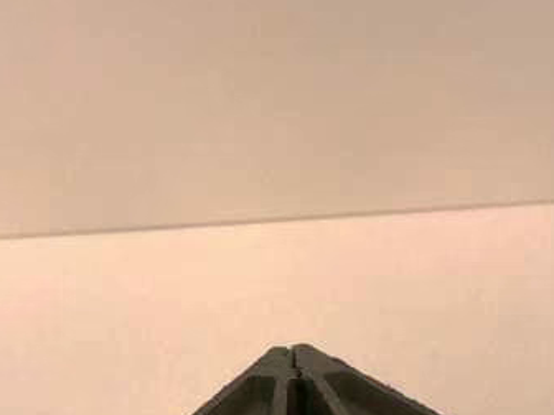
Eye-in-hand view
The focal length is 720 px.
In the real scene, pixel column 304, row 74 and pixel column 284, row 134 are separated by 5.9 centimeters, point to point.
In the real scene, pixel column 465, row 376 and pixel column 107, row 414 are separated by 28.1 centimeters, point to point.
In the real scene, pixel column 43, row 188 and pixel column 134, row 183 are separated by 8.1 centimeters, point to point.
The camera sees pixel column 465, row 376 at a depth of 56.6 centimeters.
